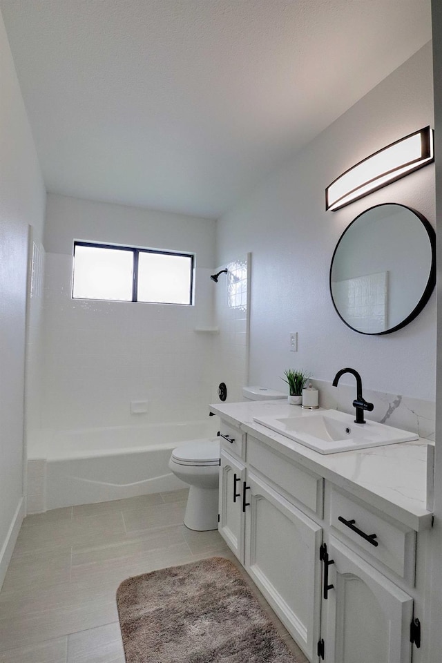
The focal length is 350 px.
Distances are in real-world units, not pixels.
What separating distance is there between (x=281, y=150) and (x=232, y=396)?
206 centimetres

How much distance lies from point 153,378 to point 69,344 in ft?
2.82

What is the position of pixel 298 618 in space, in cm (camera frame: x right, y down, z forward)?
(29, 106, 130)

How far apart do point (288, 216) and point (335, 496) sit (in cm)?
188

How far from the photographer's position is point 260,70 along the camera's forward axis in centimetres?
165

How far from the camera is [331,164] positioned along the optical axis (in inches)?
79.9

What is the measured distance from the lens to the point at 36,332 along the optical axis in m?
2.78

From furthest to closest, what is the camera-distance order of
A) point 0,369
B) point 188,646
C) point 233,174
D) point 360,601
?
point 233,174 → point 0,369 → point 188,646 → point 360,601

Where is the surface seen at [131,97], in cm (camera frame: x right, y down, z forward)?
(-47, -124, 187)

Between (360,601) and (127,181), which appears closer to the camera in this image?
(360,601)

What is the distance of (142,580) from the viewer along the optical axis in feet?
5.72

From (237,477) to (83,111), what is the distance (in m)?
2.18

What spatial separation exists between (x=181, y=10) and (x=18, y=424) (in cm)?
227

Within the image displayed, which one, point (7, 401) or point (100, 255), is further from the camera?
point (100, 255)

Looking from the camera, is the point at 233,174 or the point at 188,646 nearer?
the point at 188,646

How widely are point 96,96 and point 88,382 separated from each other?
2.33 meters

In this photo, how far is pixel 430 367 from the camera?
1432 mm

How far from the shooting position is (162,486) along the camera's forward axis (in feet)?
9.23

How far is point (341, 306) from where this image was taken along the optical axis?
6.23 feet

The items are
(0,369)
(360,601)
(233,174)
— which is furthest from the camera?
(233,174)

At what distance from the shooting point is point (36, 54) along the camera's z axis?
5.27 ft

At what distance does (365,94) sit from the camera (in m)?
1.78

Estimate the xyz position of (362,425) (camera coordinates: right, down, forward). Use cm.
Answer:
(63, 42, 156)
